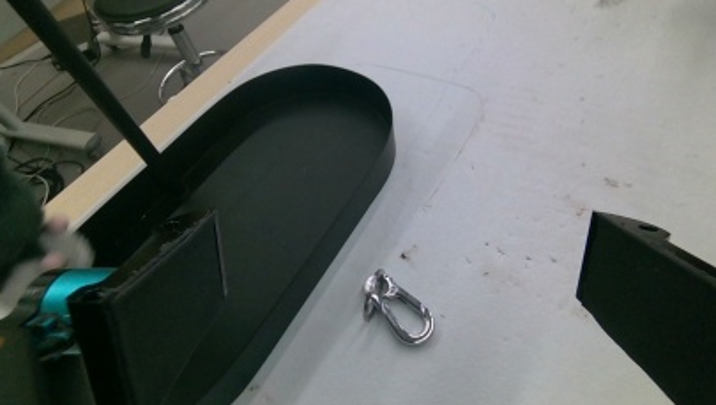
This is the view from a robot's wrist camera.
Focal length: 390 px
Pixel (529, 397) and pixel (416, 137): which of them is farther from the lens?
pixel (416, 137)

Pixel (122, 62) and pixel (179, 18): which of them is farther from the lens?
pixel (122, 62)

Pixel (639, 71) and pixel (441, 264): which of them is farther from the lens?
pixel (639, 71)

Pixel (175, 168) closer than 200 millimeters to the lens?
No.

